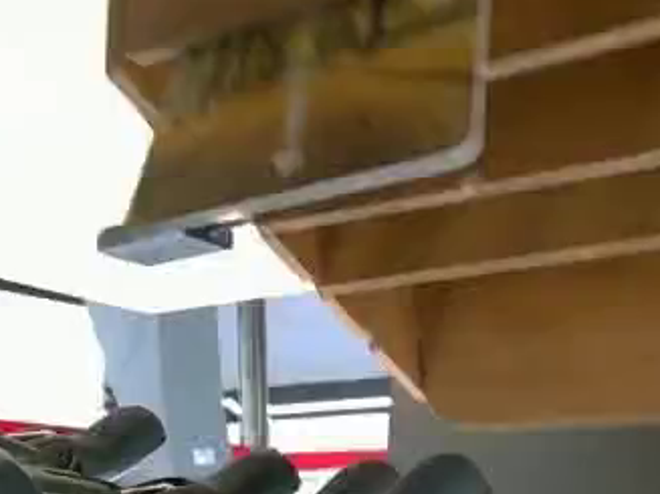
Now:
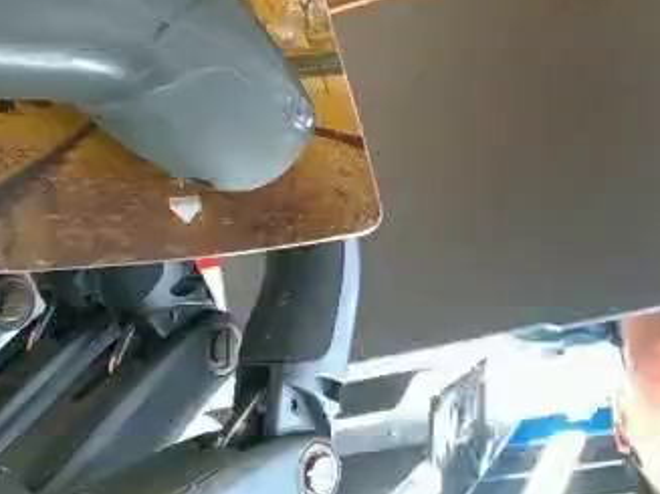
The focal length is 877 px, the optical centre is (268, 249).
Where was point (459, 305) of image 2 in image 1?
out of view
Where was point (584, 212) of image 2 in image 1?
out of view
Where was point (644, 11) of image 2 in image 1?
out of view
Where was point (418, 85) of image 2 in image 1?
out of view
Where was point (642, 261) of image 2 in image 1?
out of view
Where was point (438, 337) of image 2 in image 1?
out of view
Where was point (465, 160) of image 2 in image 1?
out of view
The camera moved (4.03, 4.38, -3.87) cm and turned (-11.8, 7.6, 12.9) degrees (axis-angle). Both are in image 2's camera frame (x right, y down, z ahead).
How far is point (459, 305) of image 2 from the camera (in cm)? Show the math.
In image 1: out of view, so can't triangulate
Depth ≈ 32.7 cm
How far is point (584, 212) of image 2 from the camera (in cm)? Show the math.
In image 1: out of view, so can't triangulate
Depth ≈ 31.2 cm
